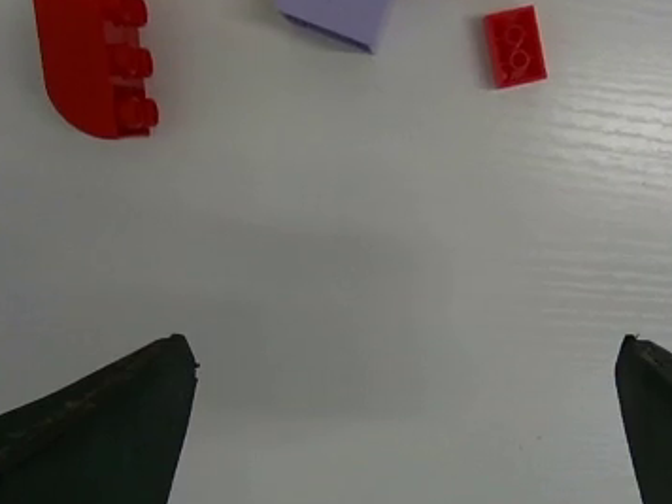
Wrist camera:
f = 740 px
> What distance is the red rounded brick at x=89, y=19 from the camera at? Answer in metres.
Approx. 0.225 m.
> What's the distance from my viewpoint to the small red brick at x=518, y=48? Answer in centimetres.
Approx. 23.7 cm.
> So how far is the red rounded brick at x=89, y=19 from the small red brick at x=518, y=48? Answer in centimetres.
Approx. 13.0 cm.
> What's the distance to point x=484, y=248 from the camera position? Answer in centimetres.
Approx. 25.6 cm.
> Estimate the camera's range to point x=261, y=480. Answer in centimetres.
Approx. 27.8 cm.
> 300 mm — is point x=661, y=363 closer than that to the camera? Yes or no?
Yes.
